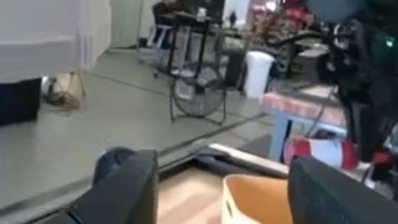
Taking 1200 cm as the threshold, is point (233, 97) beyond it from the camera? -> No.
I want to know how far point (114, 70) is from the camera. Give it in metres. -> 5.687 m.
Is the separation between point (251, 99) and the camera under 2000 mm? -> No.
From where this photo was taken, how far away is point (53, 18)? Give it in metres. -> 0.199 m.
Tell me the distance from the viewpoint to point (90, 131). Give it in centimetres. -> 380.9 cm.
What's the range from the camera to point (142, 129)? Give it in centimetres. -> 409.4 cm.
